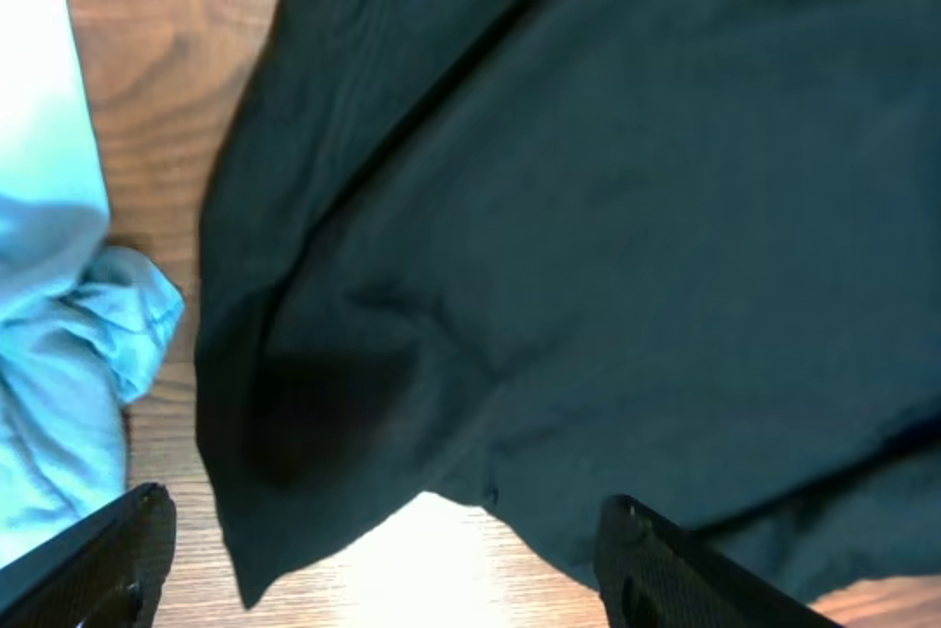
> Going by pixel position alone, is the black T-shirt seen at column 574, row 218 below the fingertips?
No.
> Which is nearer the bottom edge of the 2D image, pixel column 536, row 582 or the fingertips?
Pixel column 536, row 582 is closer to the bottom edge than the fingertips.
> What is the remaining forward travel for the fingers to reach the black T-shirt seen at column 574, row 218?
Still 0.160m.
